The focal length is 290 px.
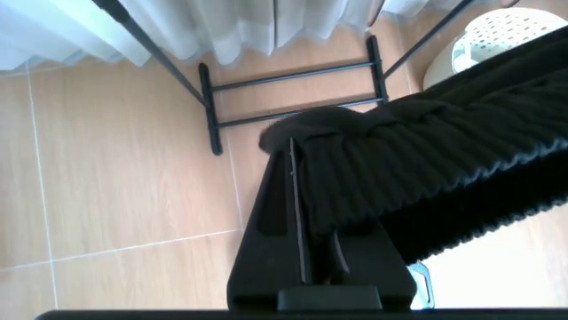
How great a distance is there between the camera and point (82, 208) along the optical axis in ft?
4.02

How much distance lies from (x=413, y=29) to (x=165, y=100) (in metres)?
1.15

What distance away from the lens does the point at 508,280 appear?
4.026 feet

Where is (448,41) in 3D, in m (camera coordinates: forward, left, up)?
(1.312, -0.761, 0.526)

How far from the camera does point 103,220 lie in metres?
1.22

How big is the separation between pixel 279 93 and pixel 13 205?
122.1 cm

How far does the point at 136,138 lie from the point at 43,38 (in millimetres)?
471

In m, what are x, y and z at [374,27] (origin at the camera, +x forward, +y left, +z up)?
(1.309, -0.421, 0.587)

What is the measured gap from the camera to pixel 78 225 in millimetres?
1216

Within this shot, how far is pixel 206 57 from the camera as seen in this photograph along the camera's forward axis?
1279mm

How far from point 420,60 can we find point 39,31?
149.8 cm

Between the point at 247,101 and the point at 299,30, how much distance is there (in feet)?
1.26

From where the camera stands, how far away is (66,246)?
3.955 ft

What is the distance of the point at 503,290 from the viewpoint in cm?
122.2

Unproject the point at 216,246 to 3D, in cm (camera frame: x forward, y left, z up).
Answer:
(121.7, 27.0, -37.2)

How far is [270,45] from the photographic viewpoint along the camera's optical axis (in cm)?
120.6

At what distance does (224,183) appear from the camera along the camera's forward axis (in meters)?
1.25

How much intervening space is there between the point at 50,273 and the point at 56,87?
0.79m

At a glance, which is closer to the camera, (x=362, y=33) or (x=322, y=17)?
(x=322, y=17)
